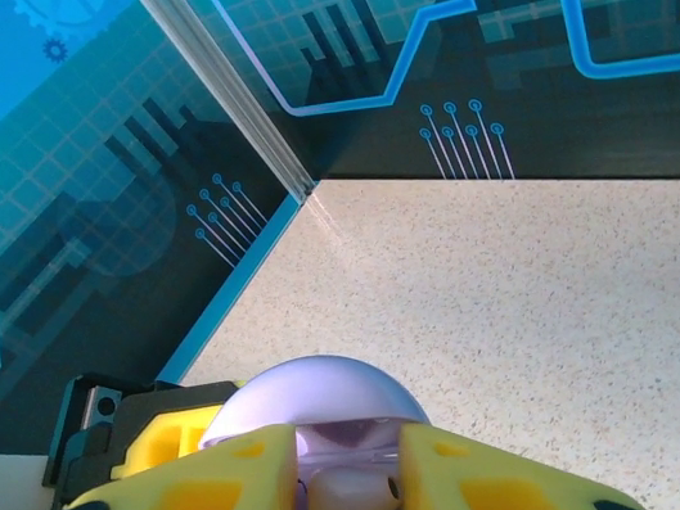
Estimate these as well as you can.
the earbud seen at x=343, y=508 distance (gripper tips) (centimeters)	1.0
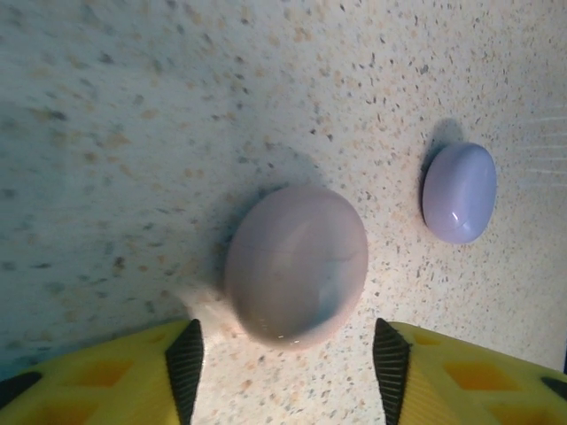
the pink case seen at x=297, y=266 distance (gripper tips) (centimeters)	2.0
